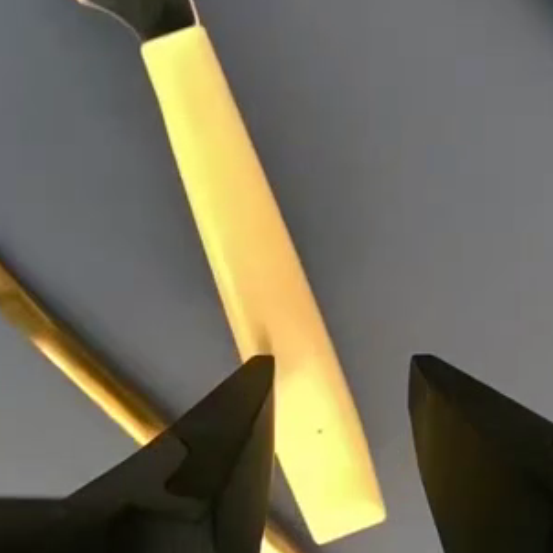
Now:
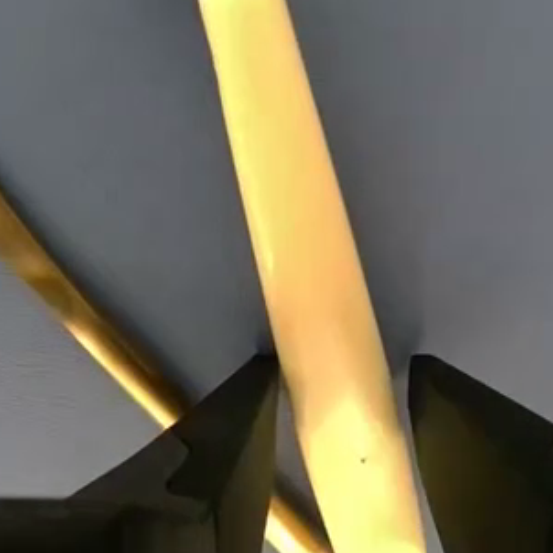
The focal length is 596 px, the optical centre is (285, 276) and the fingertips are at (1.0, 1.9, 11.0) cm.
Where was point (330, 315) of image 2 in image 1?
[282, 309]
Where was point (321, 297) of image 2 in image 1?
[272, 293]
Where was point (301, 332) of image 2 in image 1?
[259, 327]
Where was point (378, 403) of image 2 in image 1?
[329, 381]
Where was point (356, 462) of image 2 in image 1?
[313, 432]
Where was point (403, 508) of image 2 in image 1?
[363, 473]
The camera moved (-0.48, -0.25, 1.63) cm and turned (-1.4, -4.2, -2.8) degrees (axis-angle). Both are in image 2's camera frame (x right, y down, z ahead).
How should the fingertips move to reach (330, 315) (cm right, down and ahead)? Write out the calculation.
In image 1: (282, 309)
Lens distortion: small
Corrected for the turn = (282, 309) rotated by (1.4, 4.2, 2.8) degrees = (324, 295)
Disparity in y = 295 − 315 = -20 px
Pixels from centre = 295 − 276 = 19 px
Depth = (focal length × move down − pixels from centre × move ahead) ÷ disparity = (596 × (-0.25) − 19 × 1.63) ÷ (-20) = (-149 − 30.97) ÷ (-20) = -179.97 ÷ (-20) = 9.0 cm
Right of the camera = (x − centre x) × depth ÷ focal length = (330 − 285) × 9.0 ÷ 596 = 0.7 cm
Down from the camera = (y − centre y) × depth ÷ focal length = (315 − 276) × 9.0 ÷ 596 = 0.6 cm
Offset = (right, down, depth) − fingertips = (0.7, 0.6, 9.0) − (1.0, 1.9, 11.0) = (-0.3, -1.3, -2.0) cm
Between the fingers? no
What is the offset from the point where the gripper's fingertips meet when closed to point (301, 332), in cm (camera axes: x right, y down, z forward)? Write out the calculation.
In image 1: (259, 327)
Lens distortion: small
Corrected for the turn = (259, 327) rotated by (1.4, 4.2, 2.8) degrees = (301, 312)
Disparity in y = 312 − 332 = -20 px
Pixels from centre = 312 − 276 = 36 px
Depth = (focal length × move down − pixels from centre × move ahead) ÷ disparity = (596 × (-0.25) − 36 × 1.63) ÷ (-20) = (-149 − 58.68) ÷ (-20) = -207.68 ÷ (-20) = 10.4 cm
Right of the camera = (x − centre x) × depth ÷ focal length = (301 − 285) × 10.4 ÷ 596 = 0.3 cm
Down from the camera = (y − centre y) × depth ÷ focal length = (332 − 276) × 10.4 ÷ 596 = 1.0 cm
Offset = (right, down, depth) − fingertips = (0.3, 1.0, 10.4) − (1.0, 1.9, 11.0) = (-0.7, -0.9, -0.6) cm
Between the fingers? maybe
